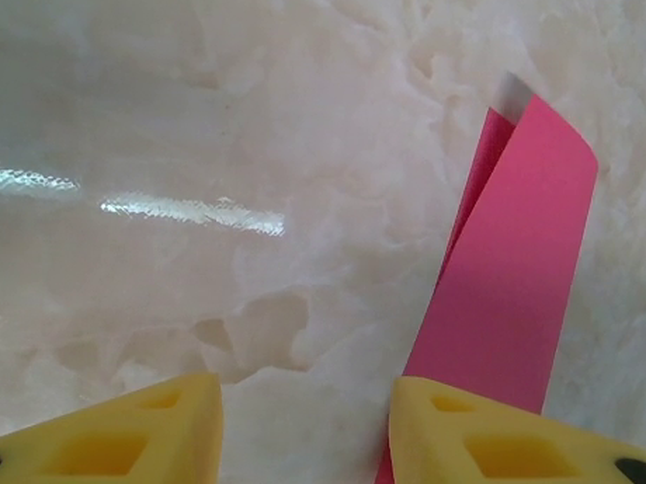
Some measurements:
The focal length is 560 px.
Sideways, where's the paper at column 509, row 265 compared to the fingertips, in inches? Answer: Right 3.5 inches.
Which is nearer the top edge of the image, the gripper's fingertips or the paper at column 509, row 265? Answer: The paper at column 509, row 265.
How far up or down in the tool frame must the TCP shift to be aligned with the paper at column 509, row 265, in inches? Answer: Down 2.5 inches.
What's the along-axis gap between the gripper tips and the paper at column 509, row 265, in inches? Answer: 5.5 inches.
